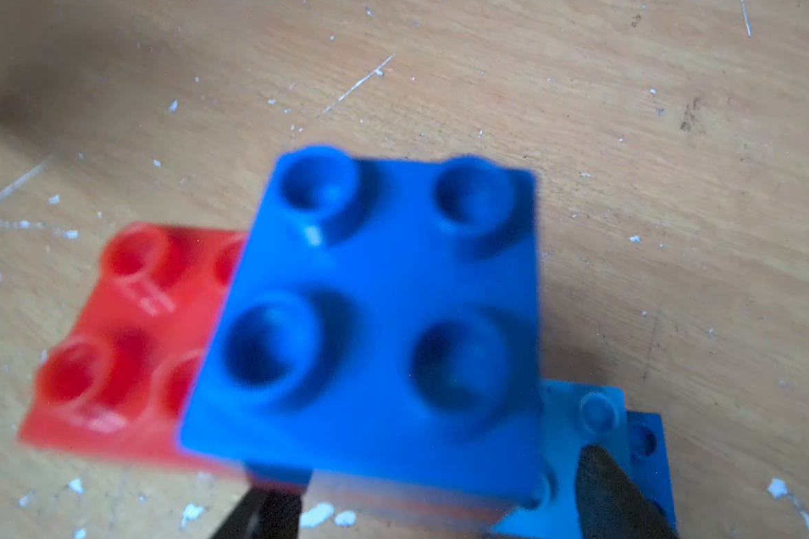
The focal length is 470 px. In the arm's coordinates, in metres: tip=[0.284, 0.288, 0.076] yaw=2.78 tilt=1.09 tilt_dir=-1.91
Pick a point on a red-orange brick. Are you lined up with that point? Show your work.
Red-orange brick: at (128, 344)
Going straight down, the gripper lands at: (436, 512)
Error right in the image ≈ -0.039 m
Error up in the image ≈ 0.008 m
Image right, in the arm's axes = (cos(yaw), sin(yaw)) = (cos(2.78), sin(2.78)) = (-0.935, 0.354)
Image up, in the arm's axes = (-sin(yaw), cos(yaw)) = (-0.354, -0.935)
Move = error right × image right + error up × image up = -0.039 × (-0.935, 0.354) + 0.008 × (-0.354, -0.935) = (0.034, -0.021) m
New position = tip + move = (0.284, 0.288) + (0.034, -0.021) = (0.318, 0.267) m
Length of the move = √(0.034² + (-0.021)²) = 0.040 m
Lined up (within 0.02 m)? 0.040 ≥ 0.02, so no
